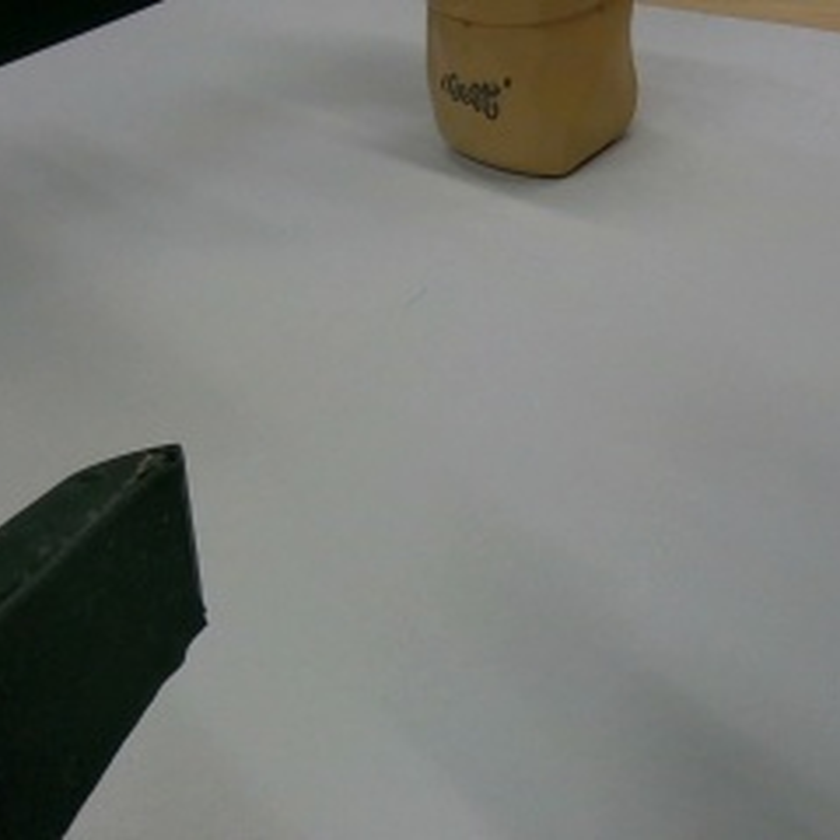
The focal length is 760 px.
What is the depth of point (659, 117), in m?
0.32
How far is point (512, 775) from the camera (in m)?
0.14
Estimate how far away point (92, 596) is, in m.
0.07
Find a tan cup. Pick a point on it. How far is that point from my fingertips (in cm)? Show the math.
Where the fingertips would meet: pixel (555, 463), depth ≈ 11.2 cm
Tan cup: pixel (530, 68), depth ≈ 26.6 cm
Ahead = object depth - fingertip depth = 26.6 - 11.2 = 15.4 cm
Right of the fingertips ≈ 0.3 cm
Down from the fingertips ≈ -13.0 cm
Straight-line distance = sqrt(ahead^2 + right^2 + down^2) = sqrt(15.4^2 + 0.3^2 + (-13.0)^2) = 20.2 cm
